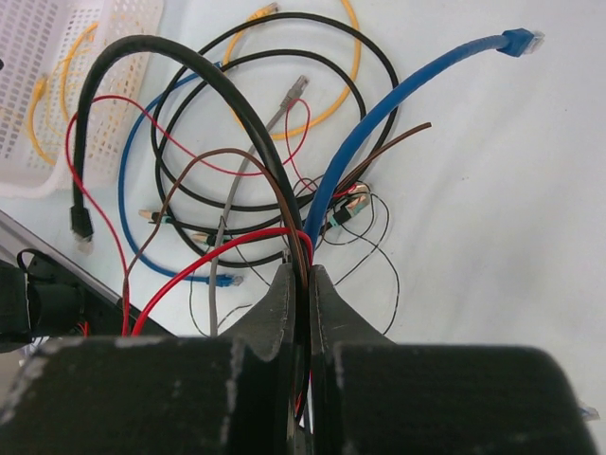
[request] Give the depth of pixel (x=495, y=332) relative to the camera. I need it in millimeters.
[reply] 319 millimeters from the camera.
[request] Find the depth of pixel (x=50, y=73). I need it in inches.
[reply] Around 21.8 inches.
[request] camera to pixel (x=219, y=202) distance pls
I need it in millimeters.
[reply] It's 424 millimeters away.
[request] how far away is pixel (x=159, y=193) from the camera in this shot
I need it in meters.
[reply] Roughly 0.453 meters from the viewpoint.
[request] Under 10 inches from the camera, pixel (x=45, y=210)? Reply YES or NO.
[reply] NO.
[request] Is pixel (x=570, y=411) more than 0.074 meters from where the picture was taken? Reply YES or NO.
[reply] NO.
